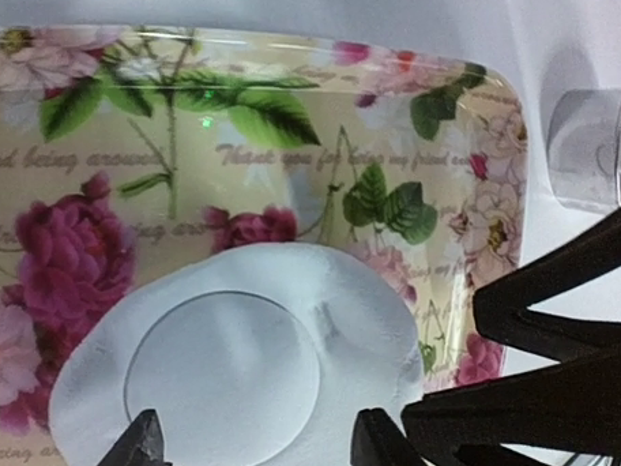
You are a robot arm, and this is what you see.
- Along the viewing direction, how far away is the point at [226, 418]? I need it in m. Reply in plain English.
- The distance from the camera to the point at [226, 418] is 0.116 meters.
- Along the viewing direction, how far away is the point at [157, 213]? I need it in m. Reply in plain English.
- The distance from the camera to the point at [157, 213] is 0.104 meters.
- Along the viewing direction, how far away is the point at [290, 457]? I need it in m. Reply in plain English.
- The distance from the camera to the point at [290, 457] is 0.128 meters.
